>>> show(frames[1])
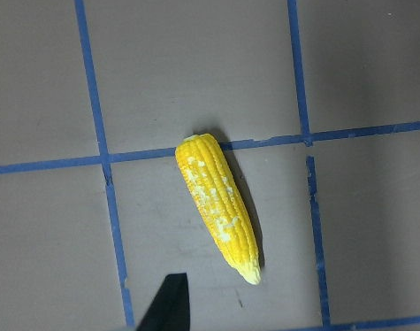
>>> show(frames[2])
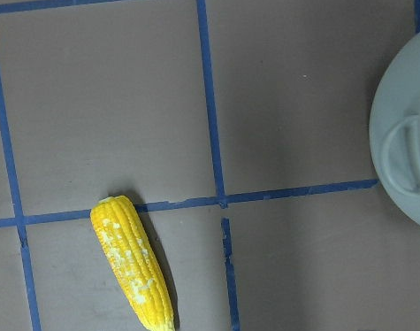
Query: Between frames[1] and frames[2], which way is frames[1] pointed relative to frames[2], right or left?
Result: Left
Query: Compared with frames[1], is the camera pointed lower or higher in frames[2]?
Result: Higher
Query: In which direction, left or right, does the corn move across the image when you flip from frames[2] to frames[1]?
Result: Right
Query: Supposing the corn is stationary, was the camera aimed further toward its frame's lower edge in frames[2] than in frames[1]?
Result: No
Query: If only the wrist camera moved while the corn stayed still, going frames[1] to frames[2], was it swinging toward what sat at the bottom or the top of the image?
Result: The top
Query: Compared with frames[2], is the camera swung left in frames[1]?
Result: Yes
